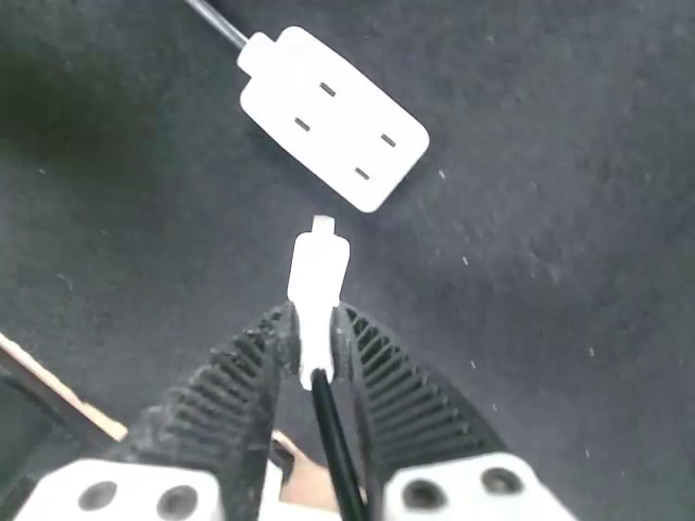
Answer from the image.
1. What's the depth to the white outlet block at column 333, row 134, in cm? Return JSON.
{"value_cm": 15.4}
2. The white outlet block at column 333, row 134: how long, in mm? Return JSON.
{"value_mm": 62}
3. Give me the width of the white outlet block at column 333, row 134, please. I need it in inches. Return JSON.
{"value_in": 1.3}
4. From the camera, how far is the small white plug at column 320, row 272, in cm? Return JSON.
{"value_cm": 14.3}
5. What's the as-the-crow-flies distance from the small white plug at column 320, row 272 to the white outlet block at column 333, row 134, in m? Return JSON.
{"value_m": 0.044}
